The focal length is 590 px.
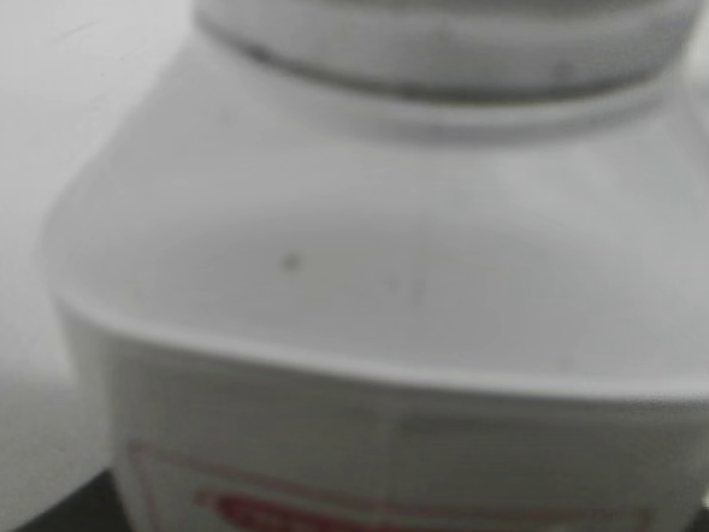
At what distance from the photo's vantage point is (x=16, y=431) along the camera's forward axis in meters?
0.140

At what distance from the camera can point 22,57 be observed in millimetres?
251

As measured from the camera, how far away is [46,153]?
0.210 metres

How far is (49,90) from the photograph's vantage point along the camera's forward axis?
237mm

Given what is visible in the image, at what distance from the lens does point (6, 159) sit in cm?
20.4

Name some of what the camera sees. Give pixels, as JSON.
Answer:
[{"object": "bottle", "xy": [390, 270]}]

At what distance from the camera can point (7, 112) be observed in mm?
223

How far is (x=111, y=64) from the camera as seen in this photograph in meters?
0.257
